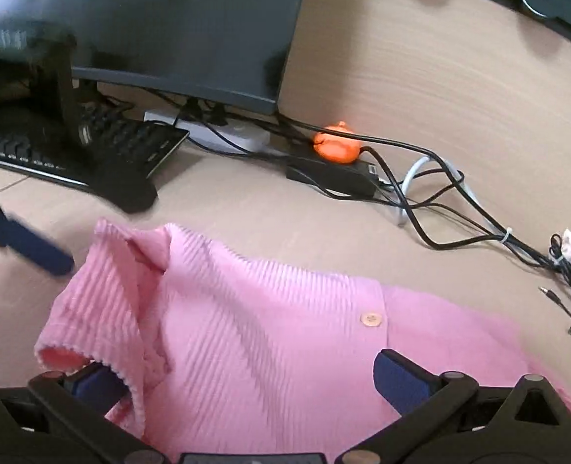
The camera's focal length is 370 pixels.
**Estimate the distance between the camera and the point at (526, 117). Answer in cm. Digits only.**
37.1

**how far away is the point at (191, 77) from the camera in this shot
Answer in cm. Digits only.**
37.4

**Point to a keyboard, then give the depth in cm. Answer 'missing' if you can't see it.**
(127, 135), 37.6 centimetres

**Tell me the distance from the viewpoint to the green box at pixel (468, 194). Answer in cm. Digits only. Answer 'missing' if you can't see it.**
missing

